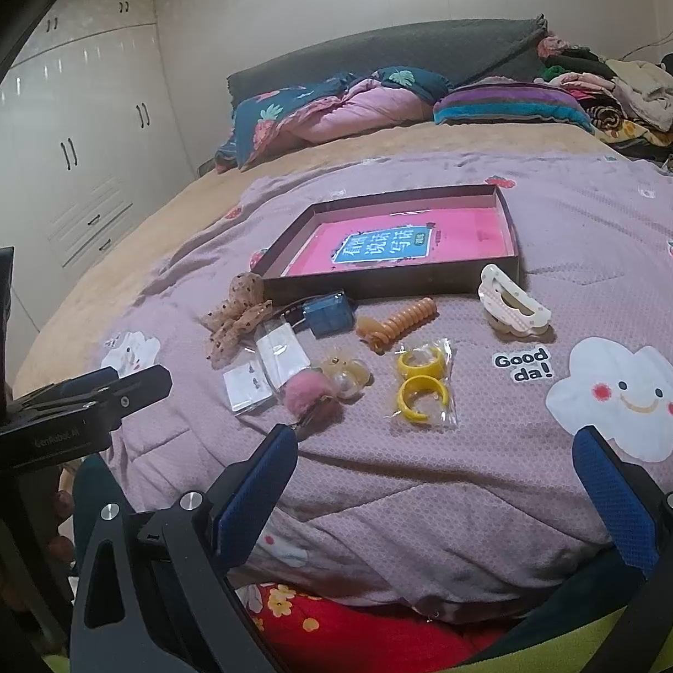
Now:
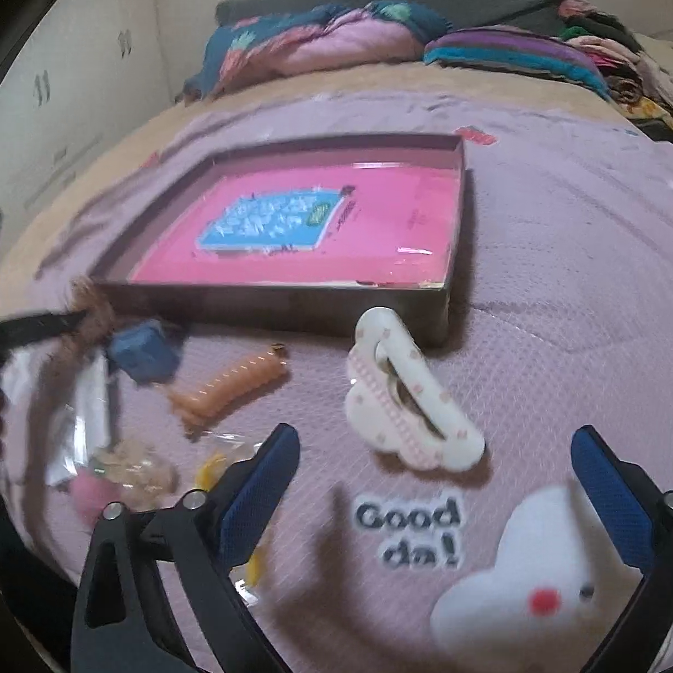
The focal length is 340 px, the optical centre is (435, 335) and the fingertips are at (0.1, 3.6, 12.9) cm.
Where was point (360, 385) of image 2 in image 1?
[487, 298]
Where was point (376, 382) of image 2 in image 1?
[495, 297]
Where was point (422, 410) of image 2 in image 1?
[520, 303]
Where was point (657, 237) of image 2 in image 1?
[631, 227]
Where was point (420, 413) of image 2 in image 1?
[519, 305]
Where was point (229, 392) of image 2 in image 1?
[406, 322]
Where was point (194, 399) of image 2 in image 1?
[384, 326]
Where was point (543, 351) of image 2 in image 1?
[568, 285]
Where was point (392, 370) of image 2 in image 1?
[502, 290]
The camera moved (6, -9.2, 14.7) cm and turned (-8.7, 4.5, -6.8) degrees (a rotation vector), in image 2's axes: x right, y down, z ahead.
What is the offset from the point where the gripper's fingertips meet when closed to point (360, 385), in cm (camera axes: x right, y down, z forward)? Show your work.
In image 1: (487, 298)
Lens distortion: small
With the camera's turn undone = (487, 298) rotated by (8.7, -4.5, 6.8) degrees = (468, 250)
Disparity in y = 250 - 385 = -135 px
Pixels from centre = 250 - 335 = -85 px
Depth = (focal length * move down - pixels from centre * move ahead) / disparity = (340 * (-9.2) - (-85) * 14.7) / (-135) = (-3128 - (-1249.5)) / (-135) = -1878.5 / (-135) = 13.9 cm
Right of the camera = (x - centre x) * depth / focal length = (360 - 435) * 13.9 / 340 = -3.1 cm
Down from the camera = (y - centre y) * depth / focal length = (385 - 335) * 13.9 / 340 = 2.0 cm
Offset = (right, down, depth) - fingertips = (-3.1, 2.0, 13.9) - (0.1, 3.6, 12.9) = (-3.2, -1.6, 1.0) cm
Would the fingertips close on that exact spot? maybe
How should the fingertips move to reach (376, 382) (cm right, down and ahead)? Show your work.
In image 1: (495, 297)
Lens distortion: small
With the camera's turn undone = (495, 297) rotated by (8.7, -4.5, 6.8) degrees = (476, 250)
Disparity in y = 250 - 382 = -132 px
Pixels from centre = 250 - 335 = -85 px
Depth = (focal length * move down - pixels from centre * move ahead) / disparity = (340 * (-9.2) - (-85) * 14.7) / (-132) = (-3128 - (-1249.5)) / (-132) = -1878.5 / (-132) = 14.2 cm
Right of the camera = (x - centre x) * depth / focal length = (376 - 435) * 14.2 / 340 = -2.5 cm
Down from the camera = (y - centre y) * depth / focal length = (382 - 335) * 14.2 / 340 = 2.0 cm
Offset = (right, down, depth) - fingertips = (-2.5, 2.0, 14.2) - (0.1, 3.6, 12.9) = (-2.6, -1.6, 1.3) cm
Would the fingertips close on that exact spot? no
